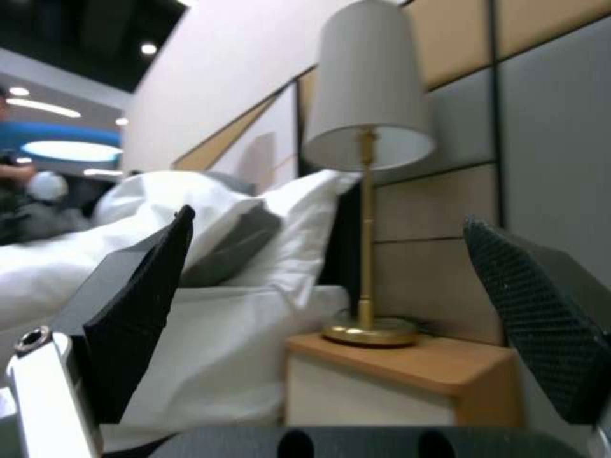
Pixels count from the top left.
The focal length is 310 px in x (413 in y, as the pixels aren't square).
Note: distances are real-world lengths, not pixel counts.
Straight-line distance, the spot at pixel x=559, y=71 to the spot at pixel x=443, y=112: 9 inches.
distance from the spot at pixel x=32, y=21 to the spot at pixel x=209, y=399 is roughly 198 inches
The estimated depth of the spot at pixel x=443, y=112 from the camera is 31 inches.
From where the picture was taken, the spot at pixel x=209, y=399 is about 24 inches away.
